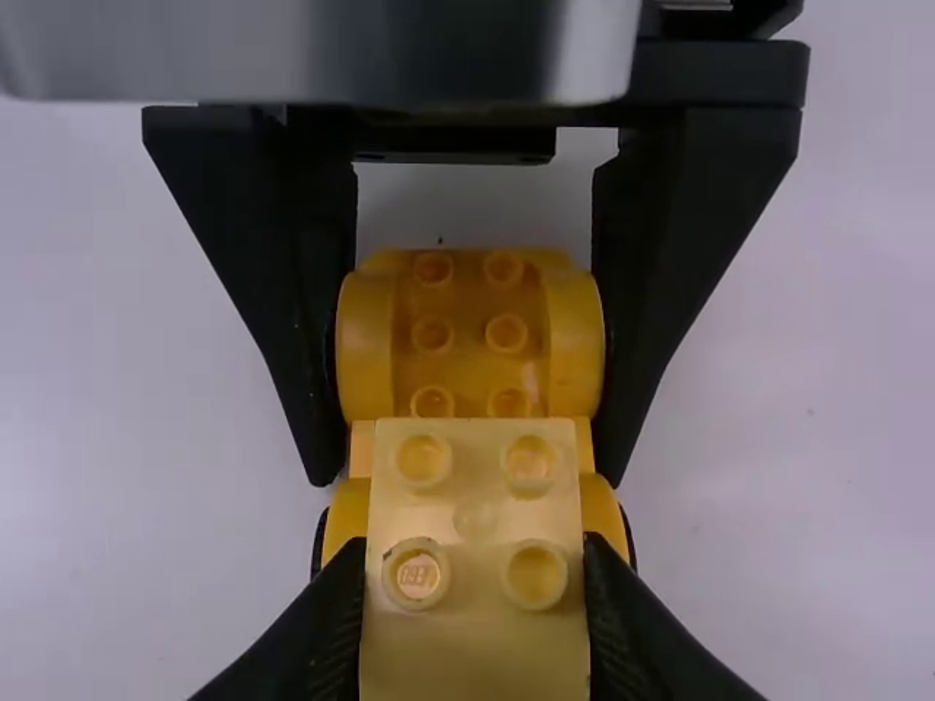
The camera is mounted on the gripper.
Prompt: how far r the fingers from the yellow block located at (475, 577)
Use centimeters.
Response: 1.5

